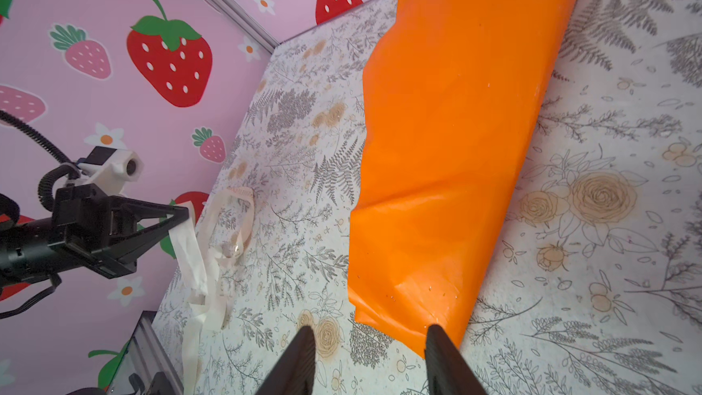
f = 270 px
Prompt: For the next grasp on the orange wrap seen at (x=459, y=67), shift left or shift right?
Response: right

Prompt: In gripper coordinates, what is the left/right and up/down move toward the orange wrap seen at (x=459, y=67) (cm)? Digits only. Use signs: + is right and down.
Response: (9.7, -6.5)

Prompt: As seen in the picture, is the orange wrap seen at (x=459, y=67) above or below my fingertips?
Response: above

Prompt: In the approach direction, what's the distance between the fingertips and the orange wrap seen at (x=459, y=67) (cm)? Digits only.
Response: 24.3

